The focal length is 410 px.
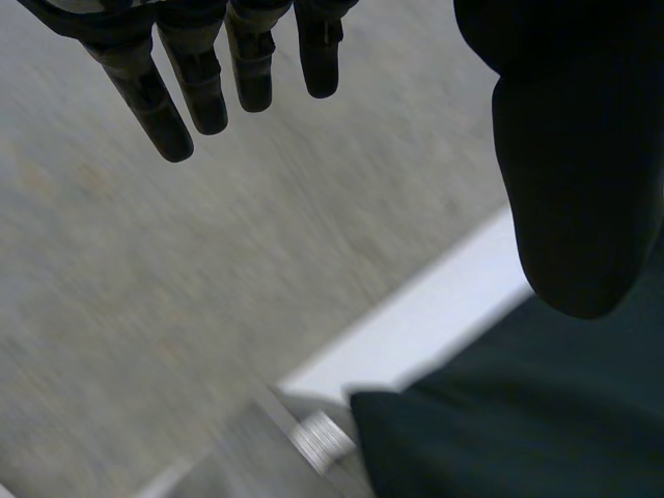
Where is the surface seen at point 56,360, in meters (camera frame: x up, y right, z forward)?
(-0.146, -0.373, 0.545)

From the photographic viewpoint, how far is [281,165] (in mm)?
625

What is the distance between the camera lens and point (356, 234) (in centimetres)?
68.0

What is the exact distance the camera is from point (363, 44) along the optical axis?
25.60 inches

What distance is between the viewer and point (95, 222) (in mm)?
543

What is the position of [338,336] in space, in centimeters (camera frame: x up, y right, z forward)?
(-14.1, 1.0, 68.5)

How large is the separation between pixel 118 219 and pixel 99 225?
0.026 meters

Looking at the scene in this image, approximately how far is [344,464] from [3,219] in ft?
1.650

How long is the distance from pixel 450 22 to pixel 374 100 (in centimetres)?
20.5

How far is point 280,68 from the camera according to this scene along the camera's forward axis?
1.991 feet

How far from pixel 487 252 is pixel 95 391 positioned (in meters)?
0.627

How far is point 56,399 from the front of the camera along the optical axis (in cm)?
55.0

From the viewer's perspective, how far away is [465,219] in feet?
2.462

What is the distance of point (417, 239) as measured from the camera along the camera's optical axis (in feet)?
2.362

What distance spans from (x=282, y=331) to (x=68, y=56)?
0.472 m

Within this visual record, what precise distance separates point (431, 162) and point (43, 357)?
2.157ft

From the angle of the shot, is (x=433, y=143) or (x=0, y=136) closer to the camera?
(x=0, y=136)

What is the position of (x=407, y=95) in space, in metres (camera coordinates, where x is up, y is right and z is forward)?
(0.265, 0.125, 0.686)

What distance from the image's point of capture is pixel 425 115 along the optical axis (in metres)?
0.702

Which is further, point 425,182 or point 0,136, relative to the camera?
point 425,182
